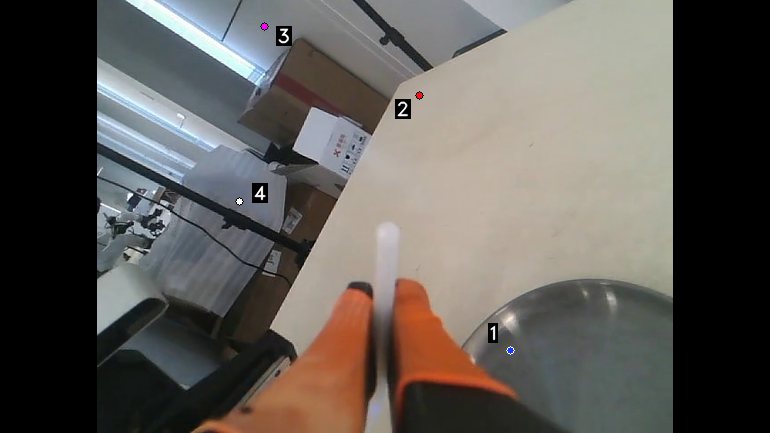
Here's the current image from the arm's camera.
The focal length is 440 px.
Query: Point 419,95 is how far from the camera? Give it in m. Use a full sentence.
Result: Looking through the camera, point 419,95 is about 0.84 m away.
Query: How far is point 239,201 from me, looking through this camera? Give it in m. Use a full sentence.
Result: Point 239,201 is at a depth of 1.75 m.
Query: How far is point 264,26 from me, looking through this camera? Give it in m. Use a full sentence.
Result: From the look of it, point 264,26 is 2.49 m from the camera.
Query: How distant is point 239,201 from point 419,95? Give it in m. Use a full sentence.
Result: Point 419,95 and point 239,201 sit about 1.13 m from each other.
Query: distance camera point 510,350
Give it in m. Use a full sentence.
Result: The picture puts point 510,350 at a depth of 0.35 m.
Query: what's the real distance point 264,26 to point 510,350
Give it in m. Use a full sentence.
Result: Point 264,26 and point 510,350 are 2.50 m apart.
